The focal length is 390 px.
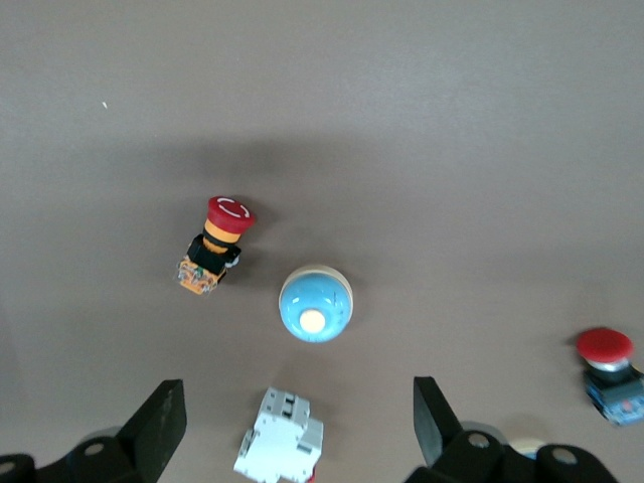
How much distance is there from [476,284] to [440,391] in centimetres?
21.7

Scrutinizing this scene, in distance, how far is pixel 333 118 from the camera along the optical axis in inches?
11.75

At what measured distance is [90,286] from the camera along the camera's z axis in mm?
355

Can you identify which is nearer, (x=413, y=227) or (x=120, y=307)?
(x=413, y=227)

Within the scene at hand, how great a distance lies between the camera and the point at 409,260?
328 mm

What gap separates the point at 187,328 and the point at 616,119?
391 millimetres

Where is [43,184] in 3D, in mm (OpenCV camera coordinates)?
(-239, -50, 329)

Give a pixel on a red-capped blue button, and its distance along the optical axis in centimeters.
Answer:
(608, 373), 31.7 centimeters

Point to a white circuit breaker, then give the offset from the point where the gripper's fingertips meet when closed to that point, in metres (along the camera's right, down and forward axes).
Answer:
(283,438), offset (-0.026, 0.116, 0.184)

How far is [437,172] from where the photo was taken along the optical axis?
305mm

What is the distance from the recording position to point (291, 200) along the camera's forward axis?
1.049 feet

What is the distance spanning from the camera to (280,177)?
315mm

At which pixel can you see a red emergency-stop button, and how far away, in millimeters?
[214, 257], 309 millimeters

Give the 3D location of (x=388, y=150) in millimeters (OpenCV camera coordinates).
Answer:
(50, -72, 303)

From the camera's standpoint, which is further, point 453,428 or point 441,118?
point 441,118

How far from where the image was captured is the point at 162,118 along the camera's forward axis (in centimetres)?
30.7

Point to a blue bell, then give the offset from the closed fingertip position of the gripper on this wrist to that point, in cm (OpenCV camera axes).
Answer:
(316, 304), offset (0.5, -1.2, 14.2)

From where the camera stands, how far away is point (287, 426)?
1.129 ft

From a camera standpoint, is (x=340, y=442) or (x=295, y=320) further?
(x=340, y=442)

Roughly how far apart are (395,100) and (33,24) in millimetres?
279

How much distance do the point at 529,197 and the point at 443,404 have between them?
23.6 cm
